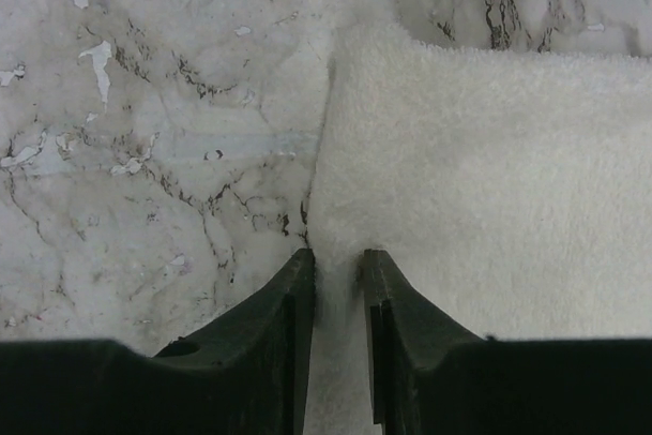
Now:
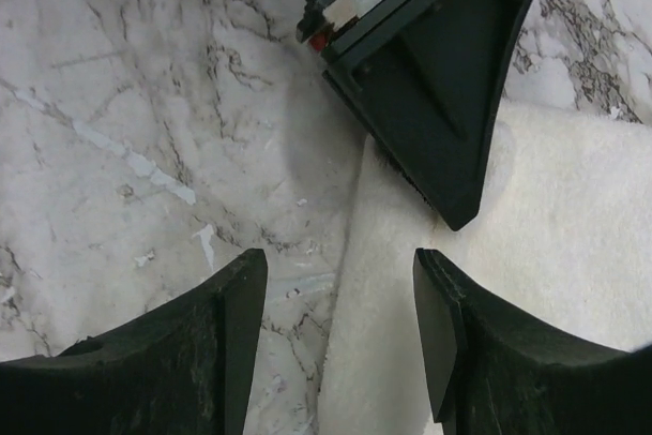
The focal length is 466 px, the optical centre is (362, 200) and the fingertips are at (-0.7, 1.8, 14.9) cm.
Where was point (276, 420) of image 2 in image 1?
[174, 307]
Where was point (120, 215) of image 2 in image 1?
out of view
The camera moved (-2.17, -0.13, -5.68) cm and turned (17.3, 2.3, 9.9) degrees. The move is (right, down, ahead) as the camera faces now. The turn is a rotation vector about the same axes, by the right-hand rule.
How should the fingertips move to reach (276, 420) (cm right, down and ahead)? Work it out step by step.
In image 1: (174, 307)
Lens distortion: small
Corrected for the turn = (174, 307) rotated by (-17.3, -2.3, -9.9) degrees = (161, 515)
Parallax in x = 161 − 276 = -115 px
Pixels from centre = 161 − 362 = -201 px
Depth = (focal length × move right − pixels from centre × move ahead) ÷ parallax = (466 × (-2.17) − (-201) × (-5.68)) ÷ (-115) = (-1011.22 − 1141.68) ÷ (-115) = -2152.9 ÷ (-115) = 18.7 cm
Right of the camera = (x − centre x) × depth ÷ focal length = (276 − 362) × 18.7 ÷ 466 = -3.5 cm
Down from the camera = (y − centre y) × depth ÷ focal length = (420 − 200) × 18.7 ÷ 466 = 8.8 cm
From the fingertips = (right, down, depth) − fingertips = (-3.5, 8.8, 18.7) − (-0.7, 1.8, 14.9) = (-2.8, 7.0, 3.8) cm
Would closing now pinch that exact spot? no
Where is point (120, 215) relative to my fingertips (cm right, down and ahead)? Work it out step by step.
In image 1: out of view, so can't triangulate
Depth ≈ 19.4 cm
Right of the camera = (x − centre x) × depth ÷ focal length = (120 − 362) × 19.4 ÷ 466 = -10.1 cm
Down from the camera = (y − centre y) × depth ÷ focal length = (215 − 200) × 19.4 ÷ 466 = 0.6 cm
From the fingertips = (right, down, depth) − fingertips = (-10.1, 0.6, 19.4) − (-0.7, 1.8, 14.9) = (-9.4, -1.2, 4.5) cm
Would closing now pinch that exact spot? no
